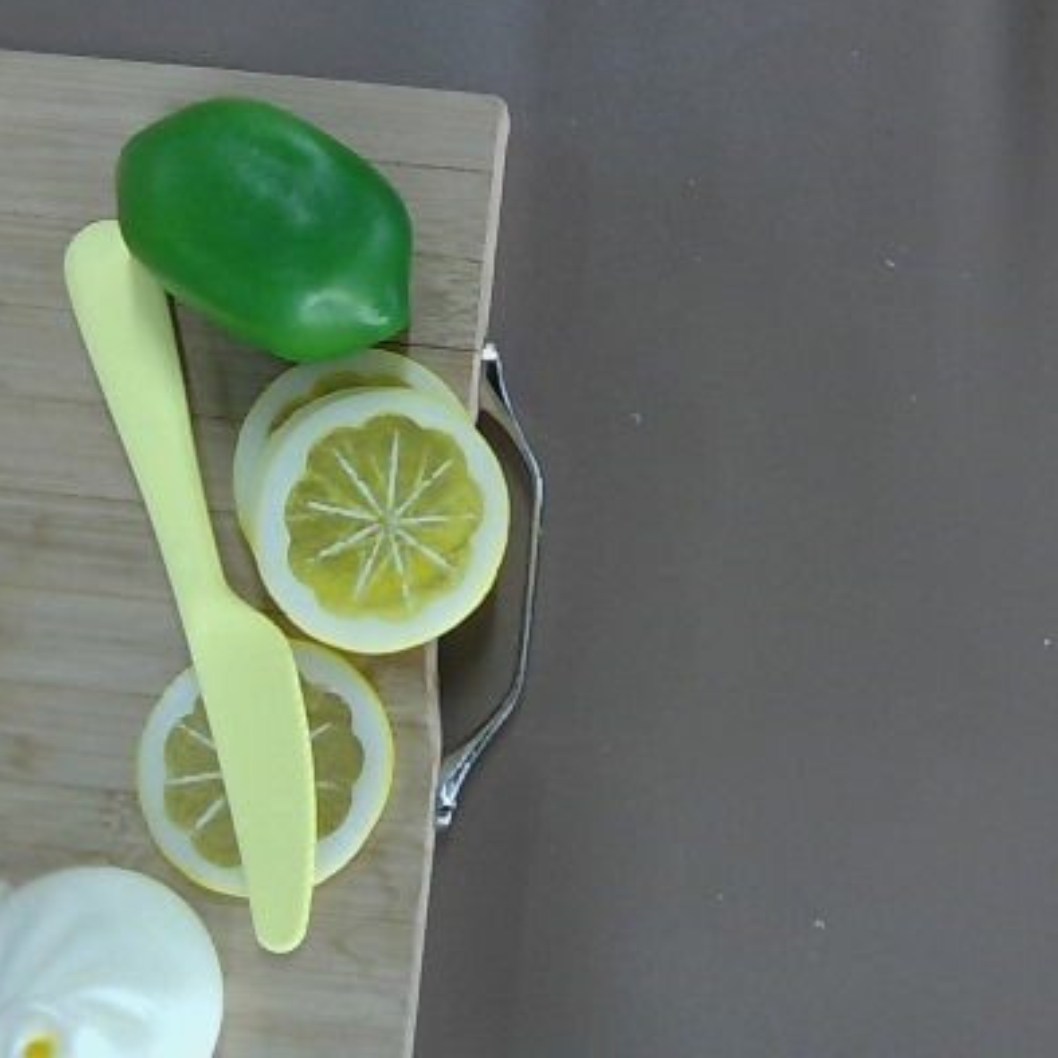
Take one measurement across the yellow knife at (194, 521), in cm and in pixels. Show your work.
Actual span ≈ 16.8 cm
Endpoints: (107, 222), (308, 913)
Span in the image = √((308 - 107)² + (913 - 222)²) = 720 px
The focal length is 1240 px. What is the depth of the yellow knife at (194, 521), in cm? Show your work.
Depth = focal length × actual span / span in the image = 1240 × 16.8 / 720 = 28.9 cm
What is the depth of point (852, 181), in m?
0.32
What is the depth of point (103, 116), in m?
0.31
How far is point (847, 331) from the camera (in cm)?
31.8
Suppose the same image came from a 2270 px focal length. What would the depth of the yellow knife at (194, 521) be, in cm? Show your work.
Depth = focal length × actual span / span in the image = 2270 × 16.8 / 720 = 53.0 cm
